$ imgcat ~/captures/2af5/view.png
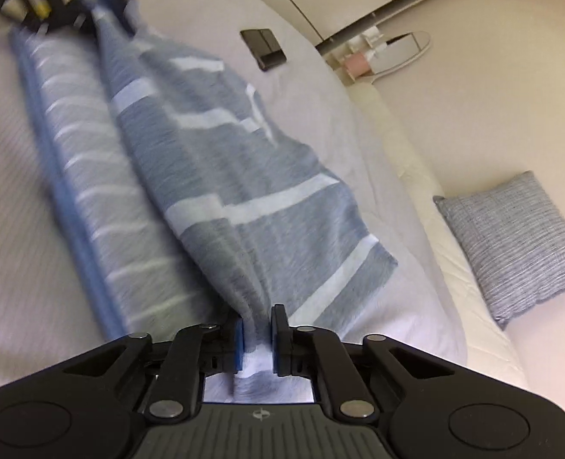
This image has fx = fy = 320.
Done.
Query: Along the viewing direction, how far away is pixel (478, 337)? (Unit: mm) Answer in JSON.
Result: {"value_mm": 574}
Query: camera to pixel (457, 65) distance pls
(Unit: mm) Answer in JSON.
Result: {"value_mm": 1205}
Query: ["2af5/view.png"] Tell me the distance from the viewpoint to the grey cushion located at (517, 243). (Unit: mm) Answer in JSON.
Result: {"value_mm": 643}
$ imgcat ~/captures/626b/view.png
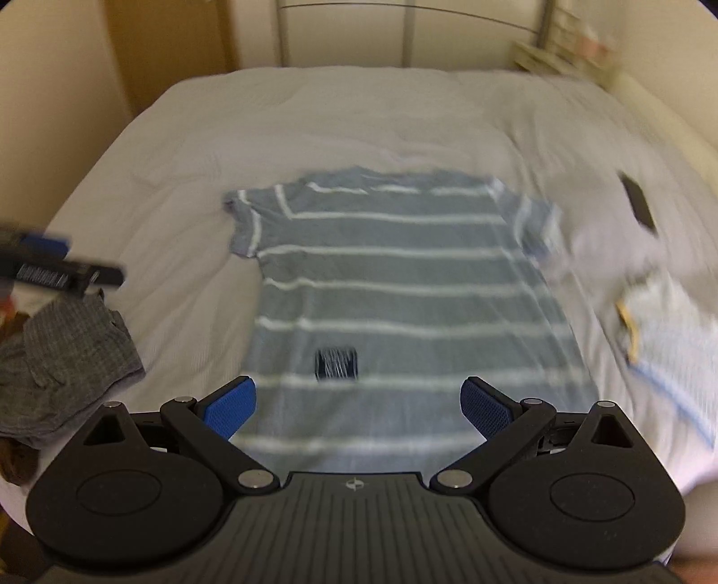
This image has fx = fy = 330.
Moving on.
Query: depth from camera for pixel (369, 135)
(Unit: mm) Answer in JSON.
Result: {"value_mm": 706}
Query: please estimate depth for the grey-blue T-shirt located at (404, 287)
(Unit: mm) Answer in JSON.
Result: {"value_mm": 473}
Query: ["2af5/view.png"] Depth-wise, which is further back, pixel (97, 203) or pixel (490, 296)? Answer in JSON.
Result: {"value": "pixel (490, 296)"}
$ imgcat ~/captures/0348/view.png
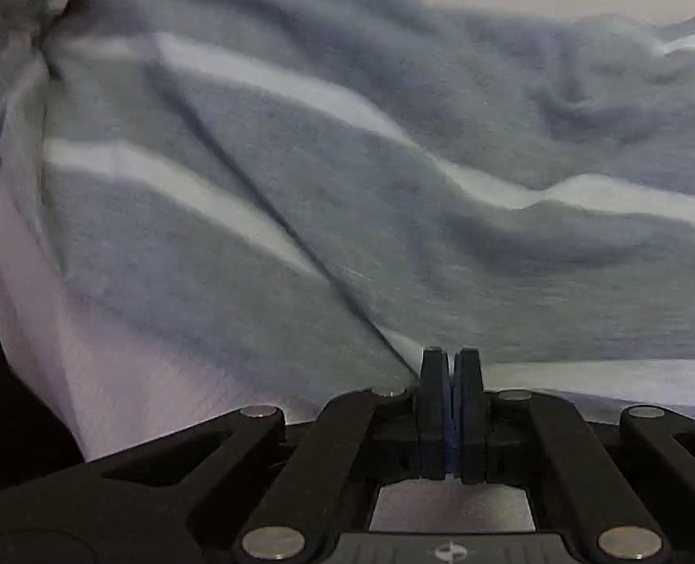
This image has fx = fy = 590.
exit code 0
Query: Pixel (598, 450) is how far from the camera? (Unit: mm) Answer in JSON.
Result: {"value_mm": 73}
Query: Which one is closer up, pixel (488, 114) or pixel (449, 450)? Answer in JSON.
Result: {"value": "pixel (449, 450)"}
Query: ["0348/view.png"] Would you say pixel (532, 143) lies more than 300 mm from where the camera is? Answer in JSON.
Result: {"value": false}
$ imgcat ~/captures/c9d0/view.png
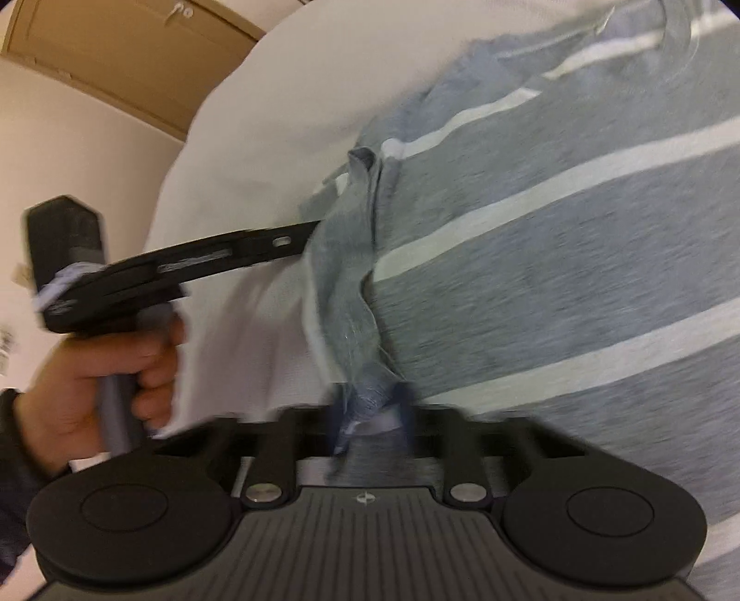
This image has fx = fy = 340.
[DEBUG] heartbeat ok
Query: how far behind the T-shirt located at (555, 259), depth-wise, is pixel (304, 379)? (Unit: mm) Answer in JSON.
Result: {"value_mm": 66}
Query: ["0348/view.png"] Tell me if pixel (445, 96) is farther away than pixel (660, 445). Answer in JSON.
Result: {"value": true}
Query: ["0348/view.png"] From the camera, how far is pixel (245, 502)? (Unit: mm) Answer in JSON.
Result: {"value_mm": 76}
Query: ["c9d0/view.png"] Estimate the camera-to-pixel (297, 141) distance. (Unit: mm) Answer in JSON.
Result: {"value_mm": 272}
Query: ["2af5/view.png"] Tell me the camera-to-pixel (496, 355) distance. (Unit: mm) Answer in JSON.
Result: {"value_mm": 545}
